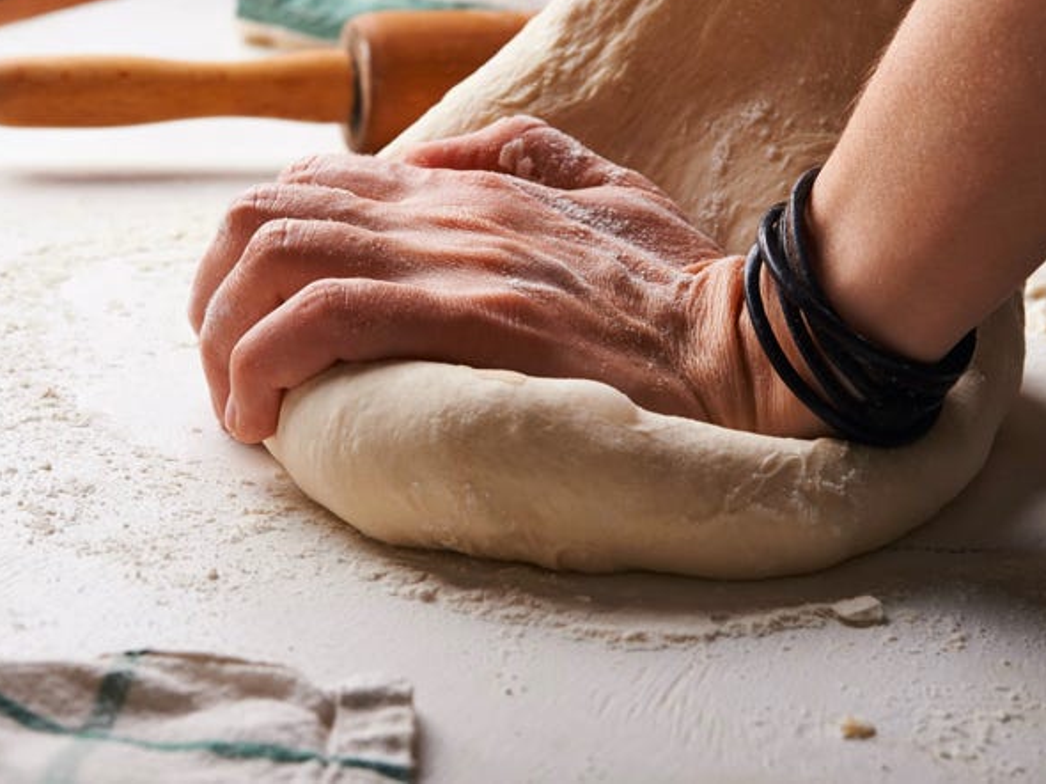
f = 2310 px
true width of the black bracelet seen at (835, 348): 0.060 m
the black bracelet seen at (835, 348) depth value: 0.520 m
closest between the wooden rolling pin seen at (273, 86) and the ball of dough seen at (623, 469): the ball of dough
